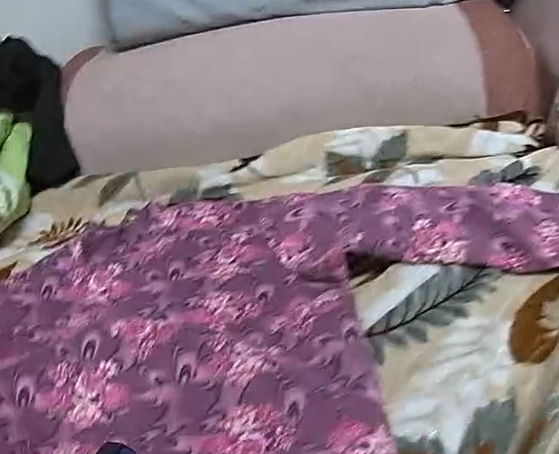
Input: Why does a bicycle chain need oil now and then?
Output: Oil reduces friction and helps keep the chain from wearing out and rusting.
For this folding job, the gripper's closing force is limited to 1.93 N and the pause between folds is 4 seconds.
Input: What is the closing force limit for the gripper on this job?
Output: 1.93 N
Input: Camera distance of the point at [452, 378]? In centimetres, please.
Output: Maybe 35.9 centimetres.
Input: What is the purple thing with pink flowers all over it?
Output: It is a long-sleeved garment, like a top or dress, laid out flat.
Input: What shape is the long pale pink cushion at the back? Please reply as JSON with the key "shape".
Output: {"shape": "cylindrical"}
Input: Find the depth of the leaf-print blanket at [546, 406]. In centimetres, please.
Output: I'd say 29.0 centimetres.
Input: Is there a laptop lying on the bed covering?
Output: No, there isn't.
